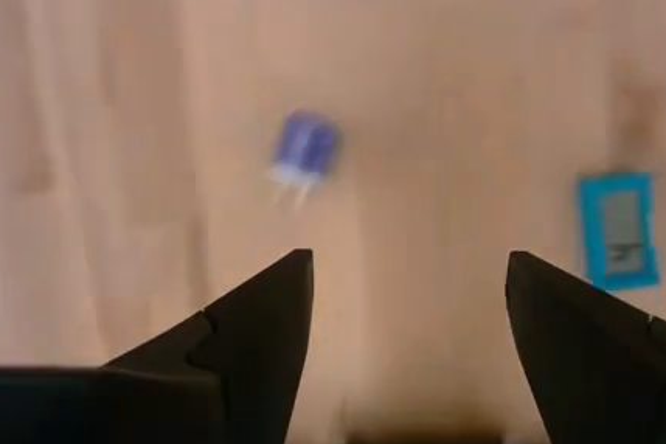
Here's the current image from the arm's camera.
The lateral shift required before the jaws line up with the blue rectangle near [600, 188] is 123 millimetres right.
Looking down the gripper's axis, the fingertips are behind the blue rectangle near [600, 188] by 168 millimetres.
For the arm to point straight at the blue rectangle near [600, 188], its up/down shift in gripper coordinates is 43 millimetres down.
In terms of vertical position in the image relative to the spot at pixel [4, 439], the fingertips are further up.
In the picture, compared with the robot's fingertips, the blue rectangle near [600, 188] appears higher.
